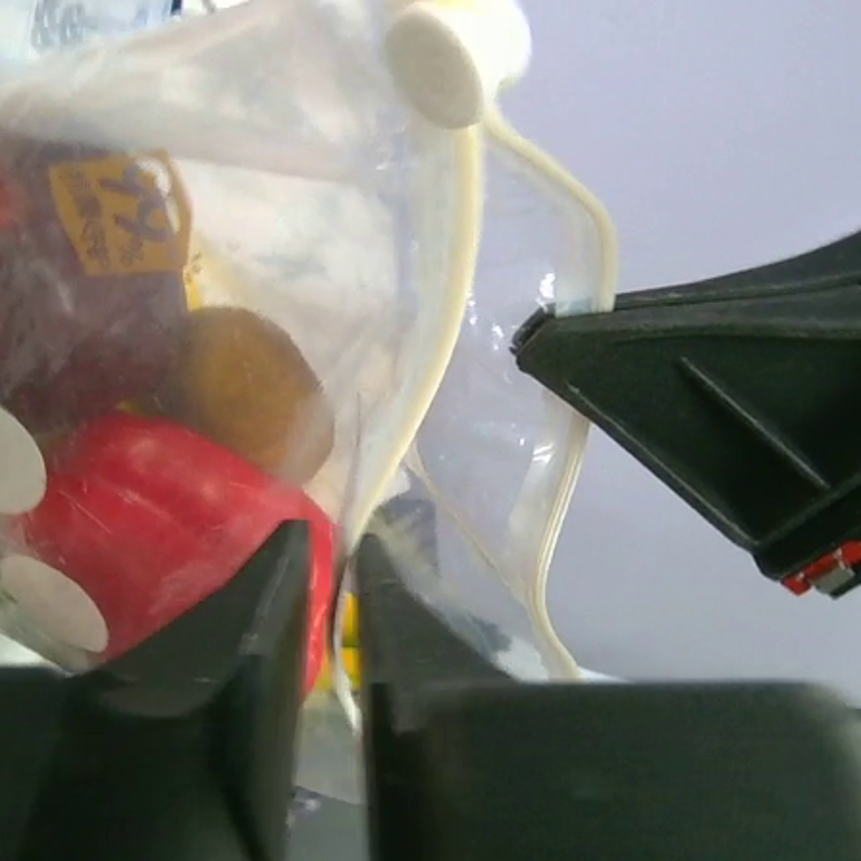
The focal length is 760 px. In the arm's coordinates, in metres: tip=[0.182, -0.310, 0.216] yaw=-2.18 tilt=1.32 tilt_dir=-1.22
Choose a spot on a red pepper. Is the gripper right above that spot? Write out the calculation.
Red pepper: at (153, 513)
Spot straight below the gripper: (208, 546)
Offset right in the image ≈ -0.009 m
Offset up in the image ≈ 0.007 m
Image right, in the arm's axes = (cos(yaw), sin(yaw)) = (cos(-2.18), sin(-2.18)) = (-0.572, -0.820)
Image up, in the arm's axes = (-sin(yaw), cos(yaw)) = (0.820, -0.572)
Move = offset right * image right + offset up * image up = -0.009 * (-0.572, -0.820) + 0.007 * (0.820, -0.572) = (0.011, 0.003) m
New position = tip + move = (0.182, -0.310) + (0.011, 0.003) = (0.193, -0.307) m
Distance to move = sqrt(0.011^2 + 0.003^2) = 0.011 m
Lined up (within 0.02 m)? 0.011 < 0.02, so yes
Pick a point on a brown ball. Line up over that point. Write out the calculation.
Brown ball: at (226, 397)
Spot straight below the gripper: (208, 546)
Offset right in the image ≈ -0.001 m
Offset up in the image ≈ 0.031 m
Image right, in the arm's axes = (cos(yaw), sin(yaw)) = (cos(-2.18), sin(-2.18)) = (-0.572, -0.820)
Image up, in the arm's axes = (-sin(yaw), cos(yaw)) = (0.820, -0.572)
Move = offset right * image right + offset up * image up = -0.001 * (-0.572, -0.820) + 0.031 * (0.820, -0.572) = (0.026, -0.017) m
New position = tip + move = (0.182, -0.310) + (0.026, -0.017) = (0.208, -0.327) m
Distance to move = sqrt(0.026^2 + (-0.017)^2) = 0.031 m
Already lined up (within 0.02 m)? 0.031 >= 0.02, so no
